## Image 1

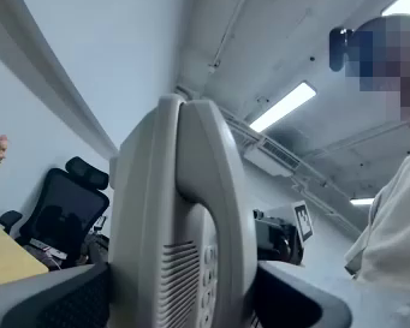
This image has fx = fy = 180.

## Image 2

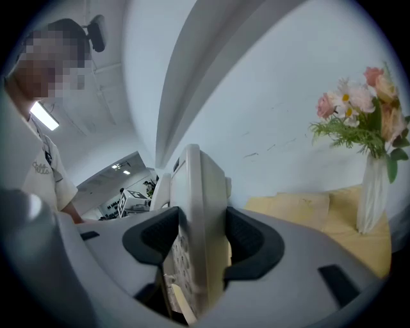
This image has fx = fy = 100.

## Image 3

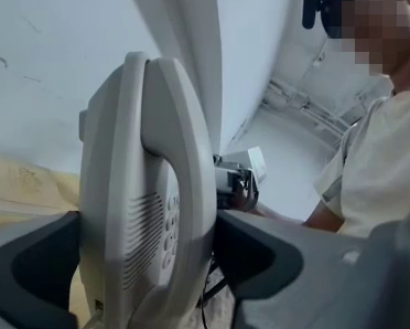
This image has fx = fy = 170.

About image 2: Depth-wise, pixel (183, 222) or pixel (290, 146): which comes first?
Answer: Pixel (183, 222).
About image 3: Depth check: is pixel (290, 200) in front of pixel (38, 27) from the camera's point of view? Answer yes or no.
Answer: No.
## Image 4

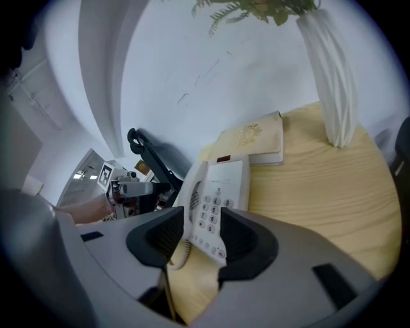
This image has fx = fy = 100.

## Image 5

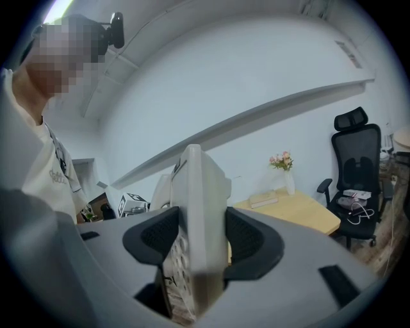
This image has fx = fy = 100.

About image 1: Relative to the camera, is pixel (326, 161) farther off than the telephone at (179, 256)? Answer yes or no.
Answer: Yes.
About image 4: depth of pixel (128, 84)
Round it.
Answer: 0.4 metres.
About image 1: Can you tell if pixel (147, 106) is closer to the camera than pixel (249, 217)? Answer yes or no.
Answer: No.
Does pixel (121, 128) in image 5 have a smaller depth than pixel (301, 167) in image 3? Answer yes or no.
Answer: Yes.
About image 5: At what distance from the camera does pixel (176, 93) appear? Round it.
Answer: 0.9 metres.
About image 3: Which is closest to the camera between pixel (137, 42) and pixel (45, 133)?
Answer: Pixel (45, 133).
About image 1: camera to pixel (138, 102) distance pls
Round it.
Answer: 1.9 metres.
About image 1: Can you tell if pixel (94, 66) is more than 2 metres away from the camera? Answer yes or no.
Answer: No.
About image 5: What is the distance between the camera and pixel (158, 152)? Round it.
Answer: 1.0 metres.
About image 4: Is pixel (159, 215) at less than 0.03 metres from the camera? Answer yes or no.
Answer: No.
